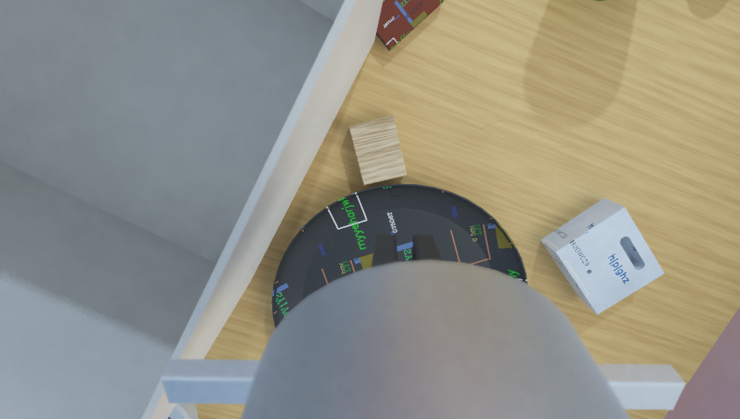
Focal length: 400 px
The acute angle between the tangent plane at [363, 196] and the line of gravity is 51 deg.
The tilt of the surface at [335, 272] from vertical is 90 deg.
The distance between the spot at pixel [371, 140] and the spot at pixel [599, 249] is 23.3 cm.
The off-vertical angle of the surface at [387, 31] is 90 deg.
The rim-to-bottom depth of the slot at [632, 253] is 1.7 cm.
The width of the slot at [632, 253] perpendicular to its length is 1.0 cm.
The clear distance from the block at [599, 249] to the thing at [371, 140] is 15.5 cm.
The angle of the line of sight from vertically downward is 16 deg.
